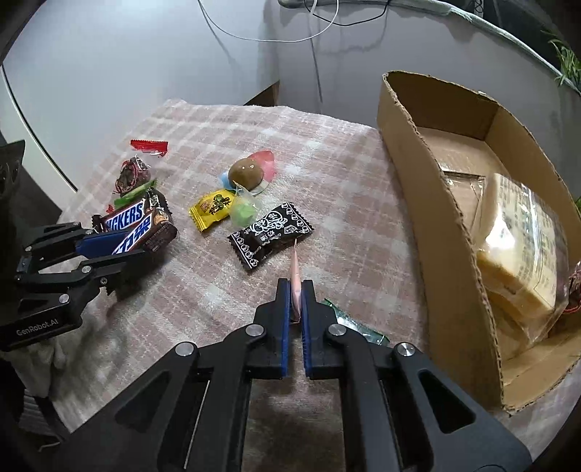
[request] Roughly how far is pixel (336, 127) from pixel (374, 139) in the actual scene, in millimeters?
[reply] 41 mm
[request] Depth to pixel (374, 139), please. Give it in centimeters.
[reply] 19.4 cm
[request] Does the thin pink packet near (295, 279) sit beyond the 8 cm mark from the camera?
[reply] Yes
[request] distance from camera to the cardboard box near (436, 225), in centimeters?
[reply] 9.4 cm
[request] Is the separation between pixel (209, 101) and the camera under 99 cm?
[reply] Yes
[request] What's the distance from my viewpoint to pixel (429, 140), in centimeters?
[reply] 18.3 cm
